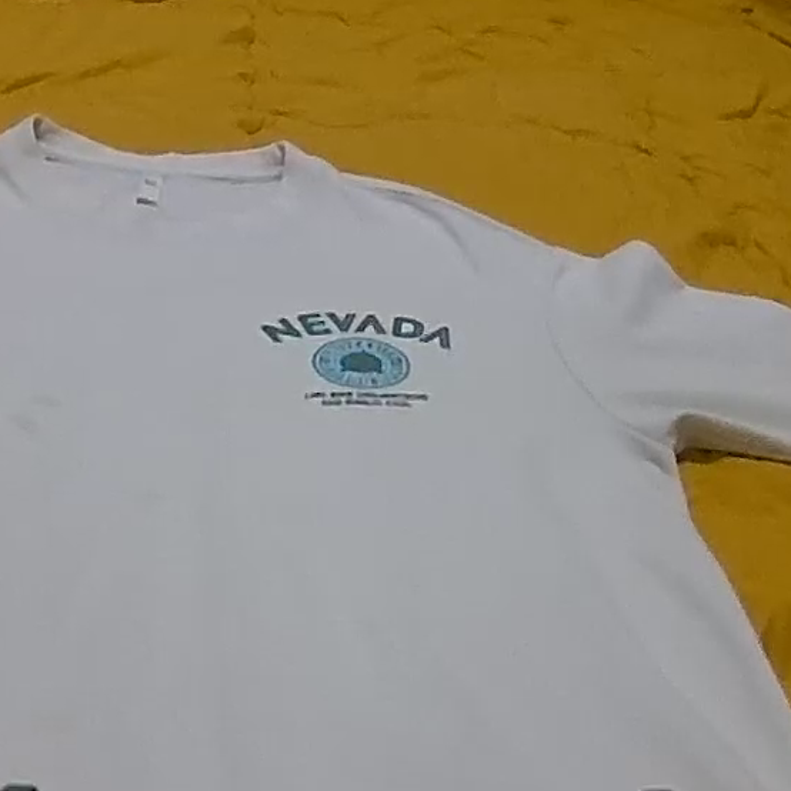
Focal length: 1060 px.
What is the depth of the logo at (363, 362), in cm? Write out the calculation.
True span: about 4.7 cm
Edge pixels: (313, 359), (410, 366)
Span in pixels = sqrt((410 - 313)^2 + (366 - 359)^2) = 97 px
Distance from the camera = focal length * true span / span in pixels = 1060 * 4.7 / 97 = 51.4 cm
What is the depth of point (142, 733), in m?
0.332
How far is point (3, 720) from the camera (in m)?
0.329
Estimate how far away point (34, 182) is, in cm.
63.1
